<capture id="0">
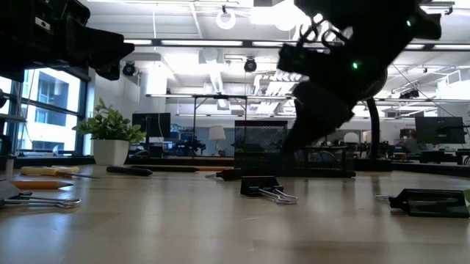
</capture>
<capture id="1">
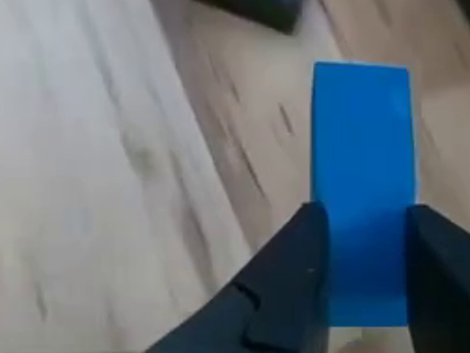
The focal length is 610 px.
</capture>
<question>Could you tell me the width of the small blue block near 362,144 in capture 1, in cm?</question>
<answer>The small blue block near 362,144 in capture 1: about 1.8 cm.</answer>
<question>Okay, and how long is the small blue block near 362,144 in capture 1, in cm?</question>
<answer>Estimated 4.8 cm.</answer>
